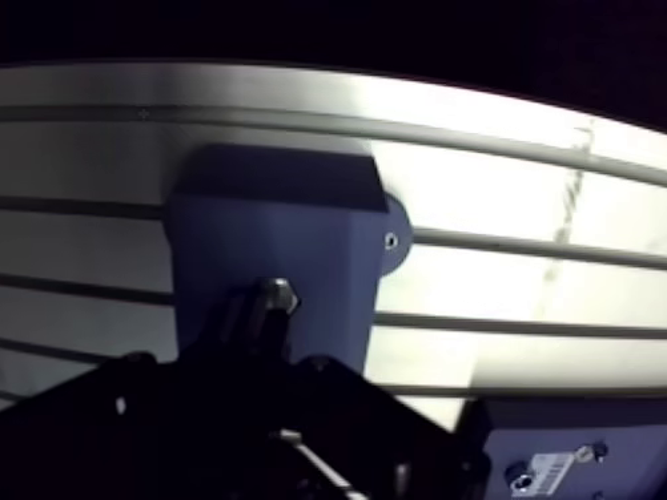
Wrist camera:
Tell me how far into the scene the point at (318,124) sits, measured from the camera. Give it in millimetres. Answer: Roughly 227 mm from the viewpoint.
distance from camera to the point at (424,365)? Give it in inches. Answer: Approximately 11.1 in.
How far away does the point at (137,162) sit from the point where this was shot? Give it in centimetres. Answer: I'd estimate 23.0 cm.
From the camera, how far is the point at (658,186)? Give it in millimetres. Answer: 233 mm from the camera.
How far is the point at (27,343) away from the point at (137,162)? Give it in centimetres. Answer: Somewhere around 15.5 cm.
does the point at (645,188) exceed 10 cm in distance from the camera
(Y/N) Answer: Y
